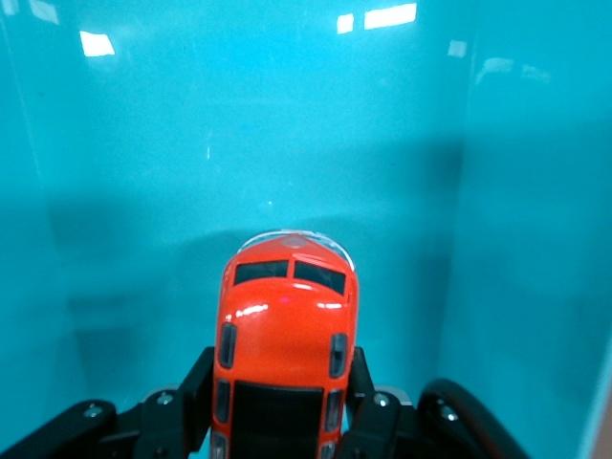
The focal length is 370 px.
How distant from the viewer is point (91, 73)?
167 mm

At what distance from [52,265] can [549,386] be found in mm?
234

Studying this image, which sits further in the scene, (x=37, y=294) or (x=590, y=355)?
(x=37, y=294)

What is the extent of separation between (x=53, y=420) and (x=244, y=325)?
0.059 metres

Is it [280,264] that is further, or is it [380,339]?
[380,339]

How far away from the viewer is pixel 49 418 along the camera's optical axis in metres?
0.177

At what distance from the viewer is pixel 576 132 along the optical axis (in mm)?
133

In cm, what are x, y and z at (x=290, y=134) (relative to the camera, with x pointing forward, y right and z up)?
(19.3, -0.9, 5.0)

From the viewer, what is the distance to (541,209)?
5.93 inches

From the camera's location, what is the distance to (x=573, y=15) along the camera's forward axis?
0.435 ft

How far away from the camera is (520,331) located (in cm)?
16.7

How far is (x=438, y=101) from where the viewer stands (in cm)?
19.9

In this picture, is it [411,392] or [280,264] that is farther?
[411,392]

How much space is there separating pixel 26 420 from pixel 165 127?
0.146m

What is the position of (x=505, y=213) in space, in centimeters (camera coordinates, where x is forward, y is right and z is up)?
(17.3, 9.3, 0.8)

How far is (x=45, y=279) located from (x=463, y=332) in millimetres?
224

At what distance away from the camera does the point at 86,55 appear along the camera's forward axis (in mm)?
164
